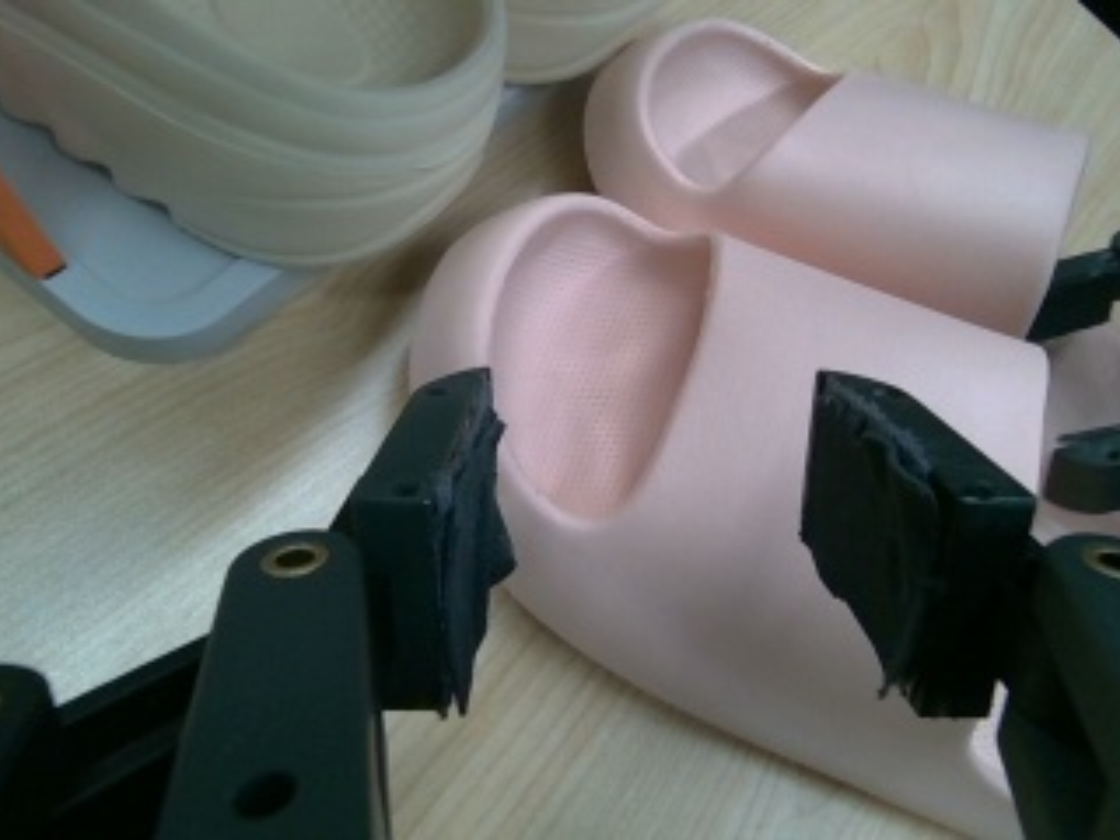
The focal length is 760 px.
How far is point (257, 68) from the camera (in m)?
0.143
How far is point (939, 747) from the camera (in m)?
0.165
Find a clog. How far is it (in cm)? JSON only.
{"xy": [652, 337], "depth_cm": 18.3}
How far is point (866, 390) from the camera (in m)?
0.100
